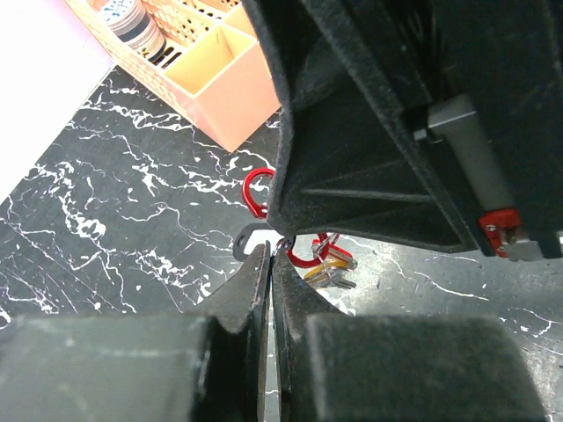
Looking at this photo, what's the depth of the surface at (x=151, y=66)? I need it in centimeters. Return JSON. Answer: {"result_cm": 35.4}
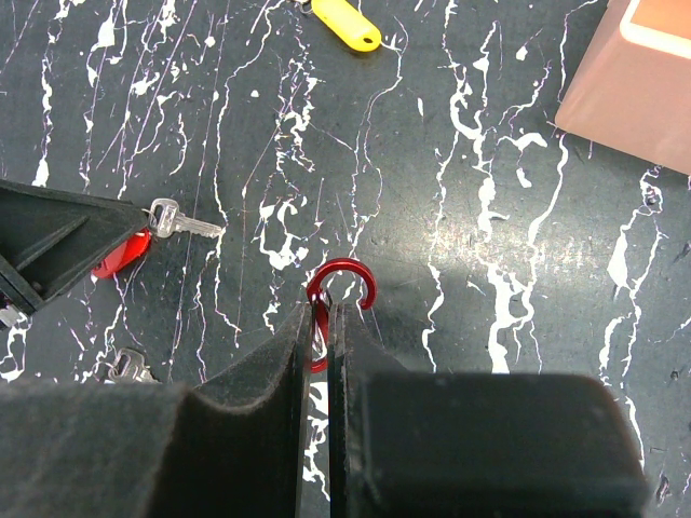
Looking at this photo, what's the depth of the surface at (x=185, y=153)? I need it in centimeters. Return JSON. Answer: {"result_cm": 27.1}
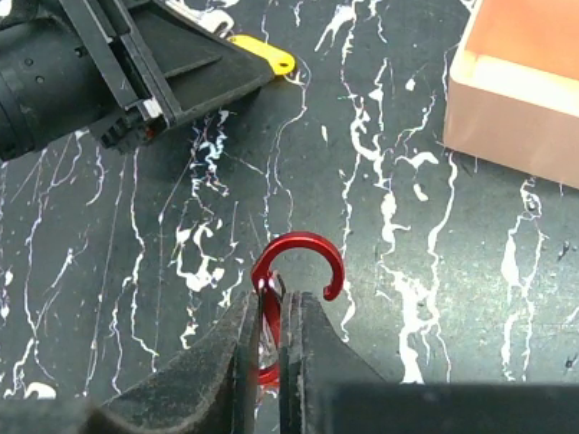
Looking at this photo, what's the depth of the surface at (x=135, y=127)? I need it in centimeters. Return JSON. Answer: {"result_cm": 28.7}
